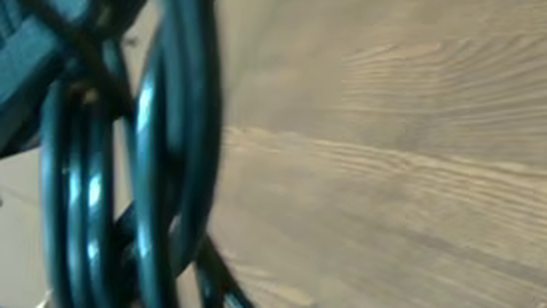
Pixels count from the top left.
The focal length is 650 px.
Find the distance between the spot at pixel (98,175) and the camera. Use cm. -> 12.5 cm.
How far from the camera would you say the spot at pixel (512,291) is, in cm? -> 43.2 cm.
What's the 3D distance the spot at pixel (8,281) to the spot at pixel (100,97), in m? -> 0.885 m.
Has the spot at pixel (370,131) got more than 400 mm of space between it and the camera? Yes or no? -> Yes.
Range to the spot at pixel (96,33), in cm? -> 13.1 cm.
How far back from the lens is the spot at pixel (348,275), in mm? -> 586 mm.
